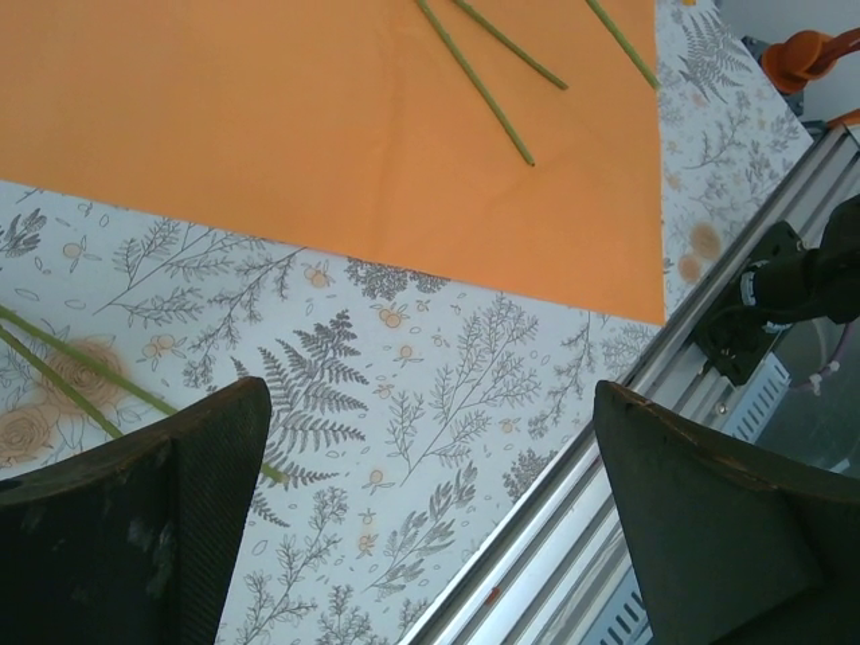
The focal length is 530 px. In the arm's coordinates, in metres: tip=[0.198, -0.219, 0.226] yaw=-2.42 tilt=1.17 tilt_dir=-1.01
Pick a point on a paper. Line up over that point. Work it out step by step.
Paper: pixel (324, 126)
Where the gripper would land: (315, 433)
Gap right in the image ~ -0.009 m
Gap up in the image ~ 0.225 m
Image right, in the arm's axes = (cos(yaw), sin(yaw)) = (cos(-2.42), sin(-2.42)) = (-0.751, -0.661)
Image up, in the arm's axes = (-sin(yaw), cos(yaw)) = (0.661, -0.751)
Move = gap right * image right + gap up * image up = -0.009 * (-0.751, -0.661) + 0.225 * (0.661, -0.751) = (0.155, -0.163) m
New position = tip + move = (0.198, -0.219) + (0.155, -0.163) = (0.353, -0.382) m
Length of the move = sqrt(0.155**2 + (-0.163)**2) = 0.225 m
Already lined up (within 0.02 m)? 0.225 >= 0.02, so no
